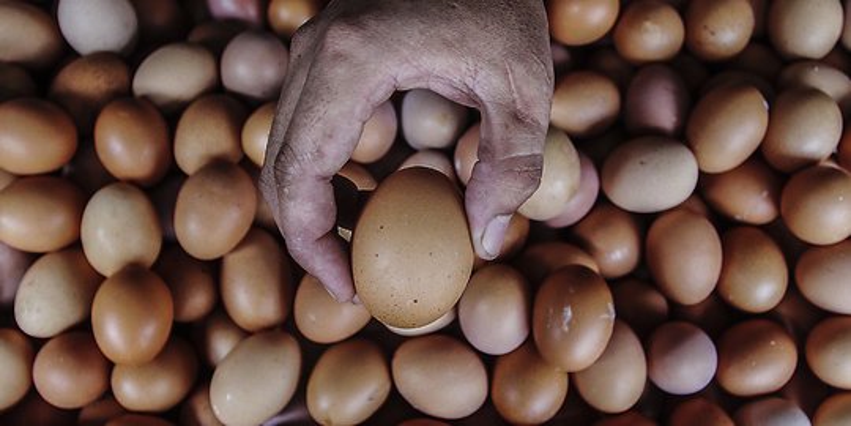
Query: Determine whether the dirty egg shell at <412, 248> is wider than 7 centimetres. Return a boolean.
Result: false
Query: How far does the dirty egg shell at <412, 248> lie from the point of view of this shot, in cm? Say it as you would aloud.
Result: thirty-nine centimetres
